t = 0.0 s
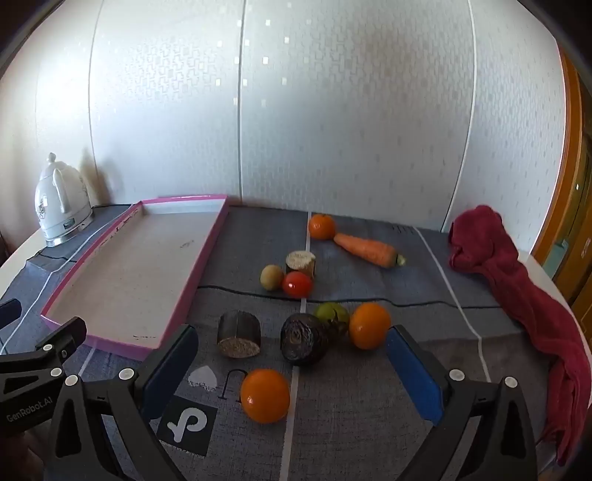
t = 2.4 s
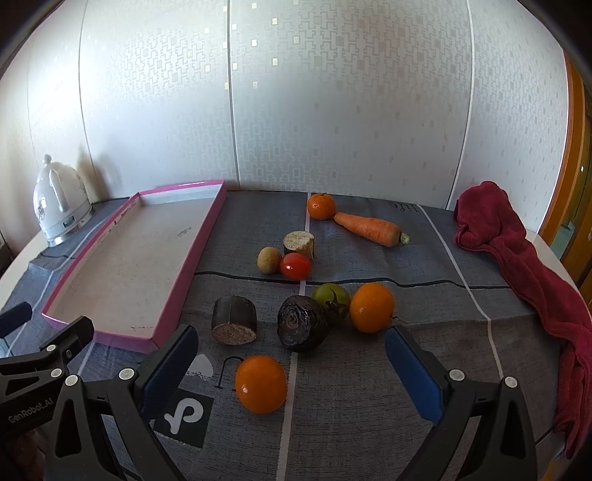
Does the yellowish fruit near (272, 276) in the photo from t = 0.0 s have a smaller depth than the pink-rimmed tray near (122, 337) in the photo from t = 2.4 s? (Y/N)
N.
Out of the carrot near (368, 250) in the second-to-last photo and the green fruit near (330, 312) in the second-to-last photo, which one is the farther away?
carrot
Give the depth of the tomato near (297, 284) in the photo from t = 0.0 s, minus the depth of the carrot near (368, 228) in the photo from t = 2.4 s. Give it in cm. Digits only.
-4.0
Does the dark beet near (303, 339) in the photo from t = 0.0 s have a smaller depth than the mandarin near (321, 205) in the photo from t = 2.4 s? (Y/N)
Y.
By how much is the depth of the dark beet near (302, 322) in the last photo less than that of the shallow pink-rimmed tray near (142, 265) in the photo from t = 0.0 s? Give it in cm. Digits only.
10.3
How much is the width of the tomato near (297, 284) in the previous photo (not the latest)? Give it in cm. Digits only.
3.0
